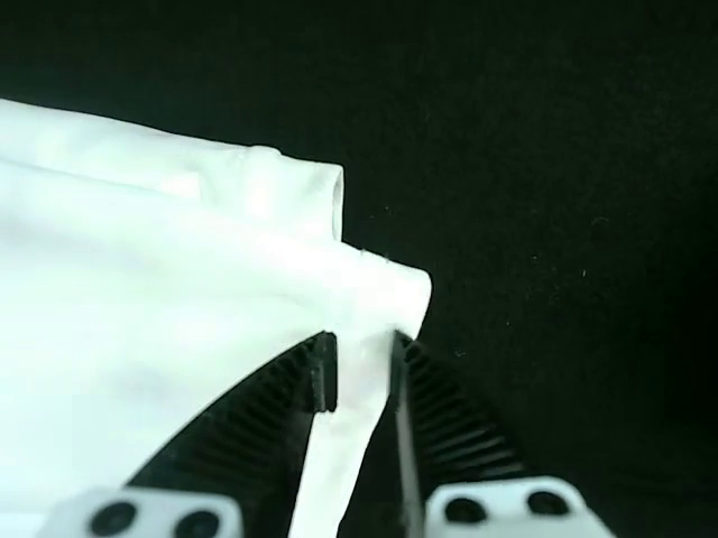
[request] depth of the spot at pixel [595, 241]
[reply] 6.7 inches
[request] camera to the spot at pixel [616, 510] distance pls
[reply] 7.5 inches
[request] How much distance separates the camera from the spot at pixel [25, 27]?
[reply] 6.3 inches
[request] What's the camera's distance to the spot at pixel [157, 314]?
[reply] 6.5 inches
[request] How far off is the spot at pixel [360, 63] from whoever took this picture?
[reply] 6.3 inches
